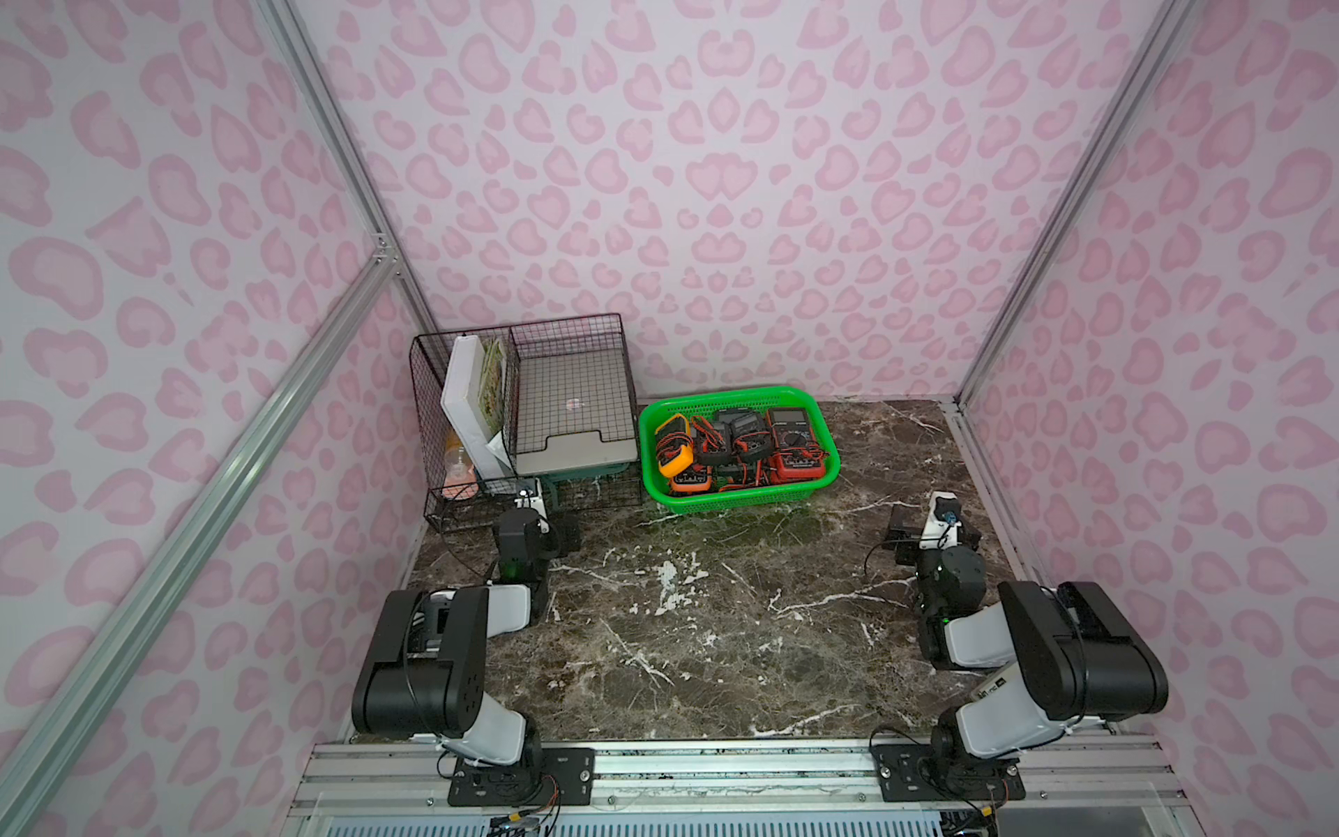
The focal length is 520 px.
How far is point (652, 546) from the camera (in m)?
0.992
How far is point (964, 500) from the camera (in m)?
1.057
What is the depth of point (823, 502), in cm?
105.4
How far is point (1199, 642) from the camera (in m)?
0.716
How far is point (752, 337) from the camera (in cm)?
113.9
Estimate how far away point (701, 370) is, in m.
1.210
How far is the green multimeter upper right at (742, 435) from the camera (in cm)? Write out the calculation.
Endpoints: (713, 435), (771, 435)
Actual size ≈ 11.1 cm
Size in pixels = 771 - 713 = 58 px
Depth = focal length * actual size / size in pixels = 520 * 11.1 / 58 = 99.5 cm
